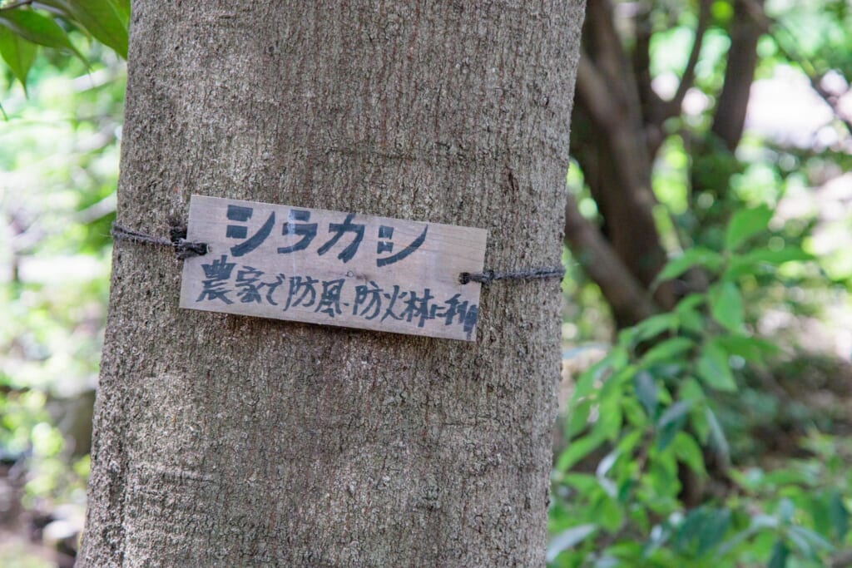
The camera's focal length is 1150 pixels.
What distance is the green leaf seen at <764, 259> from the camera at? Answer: 1057mm
